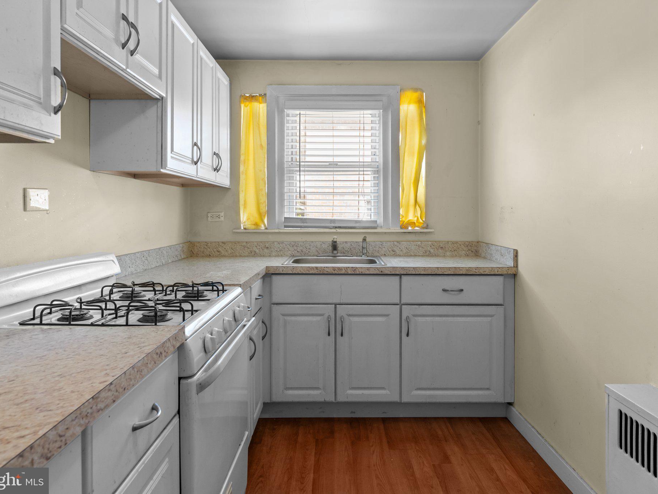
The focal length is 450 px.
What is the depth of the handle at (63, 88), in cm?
116.5
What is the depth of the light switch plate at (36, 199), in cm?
160.5
